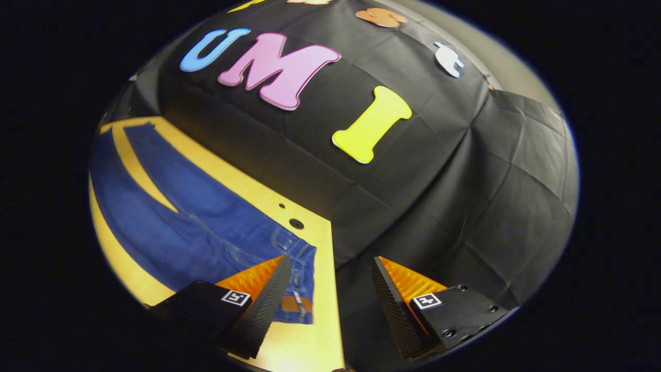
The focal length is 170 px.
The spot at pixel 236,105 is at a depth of 0.423 meters.
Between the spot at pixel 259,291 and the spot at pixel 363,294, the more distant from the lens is the spot at pixel 363,294.
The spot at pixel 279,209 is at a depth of 0.555 meters.
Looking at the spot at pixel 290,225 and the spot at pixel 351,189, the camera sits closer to the spot at pixel 290,225.
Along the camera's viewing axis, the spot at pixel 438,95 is 0.454 meters out.
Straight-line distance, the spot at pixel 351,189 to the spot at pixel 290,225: 0.268 meters.
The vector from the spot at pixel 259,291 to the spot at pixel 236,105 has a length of 0.593 meters.
